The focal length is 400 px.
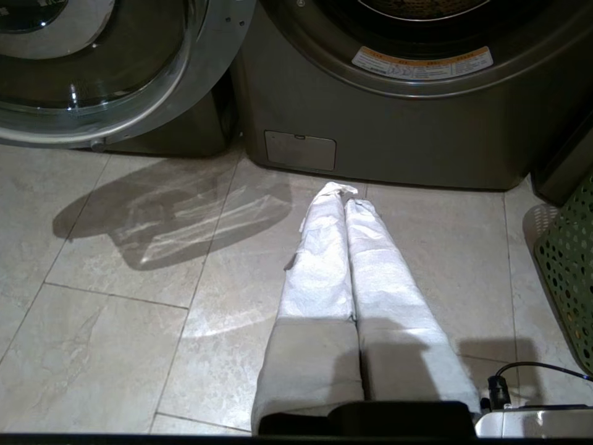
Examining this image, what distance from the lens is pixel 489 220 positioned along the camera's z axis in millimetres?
919

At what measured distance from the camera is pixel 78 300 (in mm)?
841

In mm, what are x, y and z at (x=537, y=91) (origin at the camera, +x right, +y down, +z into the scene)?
(420, -228, 687)

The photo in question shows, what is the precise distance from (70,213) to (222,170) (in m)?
0.366

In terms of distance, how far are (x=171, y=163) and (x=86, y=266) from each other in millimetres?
314

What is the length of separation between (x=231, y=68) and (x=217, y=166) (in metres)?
0.303

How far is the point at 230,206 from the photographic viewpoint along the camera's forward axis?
3.123ft

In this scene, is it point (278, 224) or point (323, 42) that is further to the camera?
point (278, 224)

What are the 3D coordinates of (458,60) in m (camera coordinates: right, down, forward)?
(0.280, -0.281, 0.687)

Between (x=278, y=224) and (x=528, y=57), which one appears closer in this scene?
(x=528, y=57)

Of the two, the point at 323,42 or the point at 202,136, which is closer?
the point at 323,42

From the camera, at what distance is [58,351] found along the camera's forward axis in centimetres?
79.1

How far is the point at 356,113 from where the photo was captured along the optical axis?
0.781m

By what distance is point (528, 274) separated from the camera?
2.774ft

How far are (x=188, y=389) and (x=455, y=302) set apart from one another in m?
0.556

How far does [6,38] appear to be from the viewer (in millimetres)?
754

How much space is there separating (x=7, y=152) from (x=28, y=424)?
2.243 feet

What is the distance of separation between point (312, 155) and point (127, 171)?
0.466m

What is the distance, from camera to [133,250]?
0.895 meters

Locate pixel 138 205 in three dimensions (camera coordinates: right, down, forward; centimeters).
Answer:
(-37.2, -4.0, 95.6)

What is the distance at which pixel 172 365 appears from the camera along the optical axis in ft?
2.529
